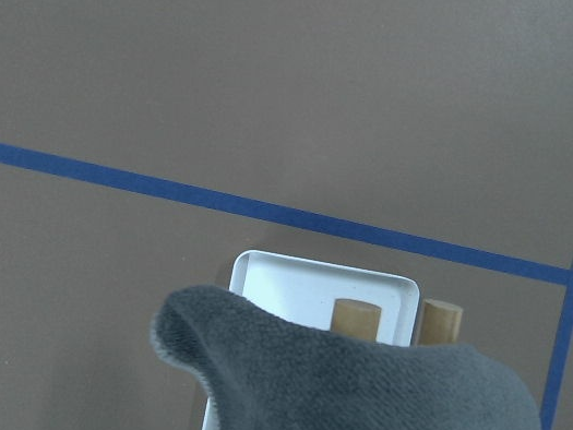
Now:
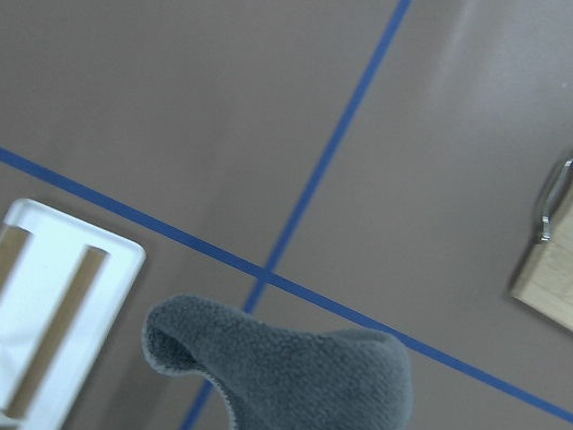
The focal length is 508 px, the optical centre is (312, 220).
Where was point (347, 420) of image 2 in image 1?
moved
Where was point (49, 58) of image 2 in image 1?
[228, 43]
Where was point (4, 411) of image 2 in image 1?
out of view
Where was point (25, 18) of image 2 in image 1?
out of view
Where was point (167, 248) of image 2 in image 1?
[439, 273]
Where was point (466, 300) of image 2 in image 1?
out of view
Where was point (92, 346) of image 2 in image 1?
out of view
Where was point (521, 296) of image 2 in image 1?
out of view
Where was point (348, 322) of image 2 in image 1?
out of view
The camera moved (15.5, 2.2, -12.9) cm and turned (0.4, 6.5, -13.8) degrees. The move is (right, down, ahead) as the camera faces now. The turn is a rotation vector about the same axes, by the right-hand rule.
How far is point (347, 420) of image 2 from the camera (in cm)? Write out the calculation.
Match in image 1: it moved, so can't triangulate
Depth by eye ≈ 13.0 cm
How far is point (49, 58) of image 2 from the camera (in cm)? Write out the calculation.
Match in image 1: (228, 43)
Lens distortion: small
Without the rotation = (228, 43) rotated by (-0.4, -6.5, 13.8) degrees = (214, 21)
Shift in x = 214 − 49 = 165 px
Pixels from centre = 214 − 312 = -98 px
Depth = (focal length × move right − pixels from centre × move ahead) / shift = (508 × 15.5 − (-98) × (-12.9)) / 165 = (7874 − 1264.2) / 165 = 6609.8 / 165 = 40.1 cm
